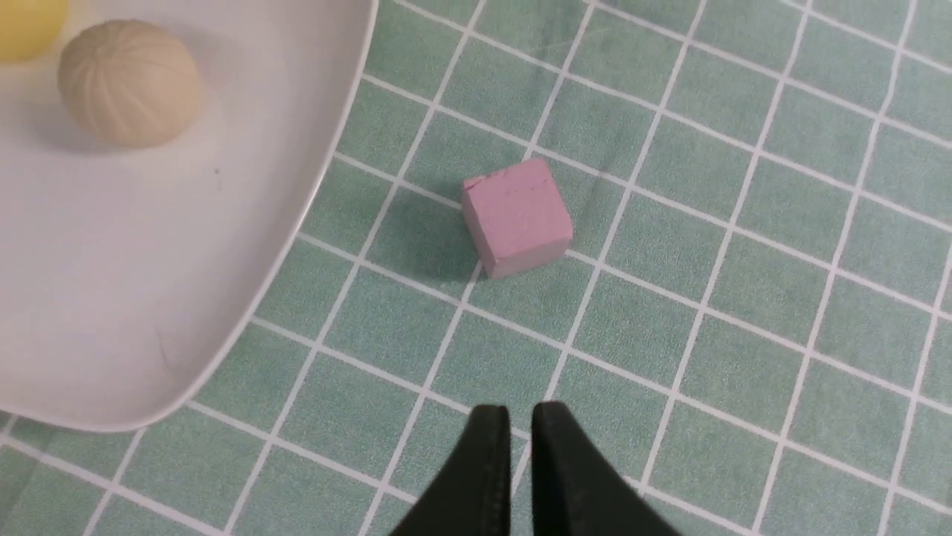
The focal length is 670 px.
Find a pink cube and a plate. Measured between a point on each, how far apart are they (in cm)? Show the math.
Pink cube: pixel (514, 205), depth ≈ 26.9 cm
Plate: pixel (146, 233), depth ≈ 28.7 cm
Difference in the image plane ≈ 15.5 cm
Depth difference = 28.7 − 26.9 = 1.8 cm
Straight-line distance = √(difference in the image plane² + depth difference²) = √(15.5² + 1.8²) = 15.6 cm
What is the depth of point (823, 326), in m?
0.304
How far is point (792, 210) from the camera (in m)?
0.317
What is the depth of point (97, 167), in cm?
29.3
